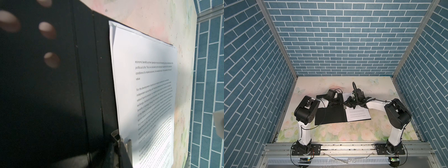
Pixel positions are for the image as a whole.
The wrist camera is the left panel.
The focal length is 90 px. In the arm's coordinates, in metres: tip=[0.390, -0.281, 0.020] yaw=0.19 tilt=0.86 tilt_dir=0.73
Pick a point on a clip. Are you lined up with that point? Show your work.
Clip: pixel (115, 135)
Spot straight below the gripper: (112, 143)
Error right in the picture ~ 0.005 m
Error up in the picture ~ 0.006 m
Picture right, in the arm's axes = (cos(yaw), sin(yaw)) = (cos(0.19), sin(0.19)) = (0.982, 0.189)
Picture up, in the arm's axes = (-sin(yaw), cos(yaw)) = (-0.189, 0.982)
Move = error right * picture right + error up * picture up = 0.005 * (0.982, 0.189) + 0.006 * (-0.189, 0.982) = (0.004, 0.007) m
Goal = tip + move = (0.390, -0.281) + (0.004, 0.007) = (0.394, -0.274) m
Distance to move = sqrt(0.004**2 + 0.007**2) = 0.008 m
Lined up (within 0.02 m)? 0.008 < 0.02, so yes
